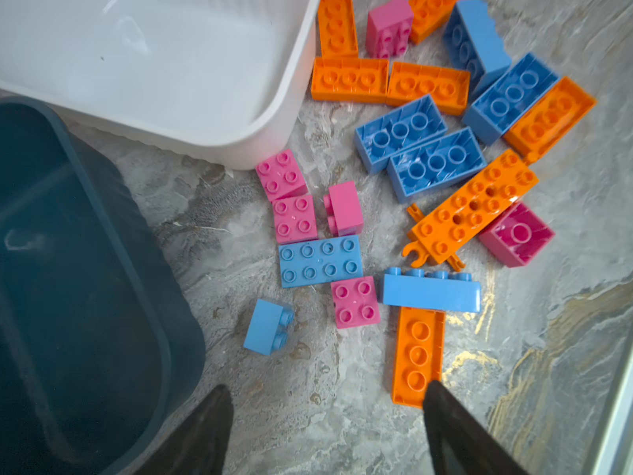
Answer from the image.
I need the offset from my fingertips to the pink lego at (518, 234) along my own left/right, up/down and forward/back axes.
5.6 in right, 0.2 in up and 4.5 in forward from the fingertips.

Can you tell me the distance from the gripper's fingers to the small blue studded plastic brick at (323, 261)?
The gap is 4.7 in.

